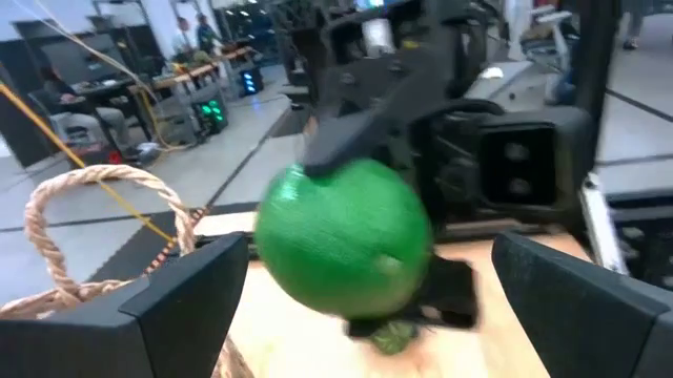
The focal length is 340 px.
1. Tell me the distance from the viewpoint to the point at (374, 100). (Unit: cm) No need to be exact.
16 centimetres from the camera.
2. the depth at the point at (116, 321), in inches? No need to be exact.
That's 2 inches.
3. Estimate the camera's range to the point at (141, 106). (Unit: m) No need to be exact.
That's 4.23 metres.
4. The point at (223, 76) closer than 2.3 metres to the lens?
No
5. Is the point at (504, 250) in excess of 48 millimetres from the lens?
Yes
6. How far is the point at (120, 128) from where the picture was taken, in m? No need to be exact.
Its depth is about 4.07 metres.
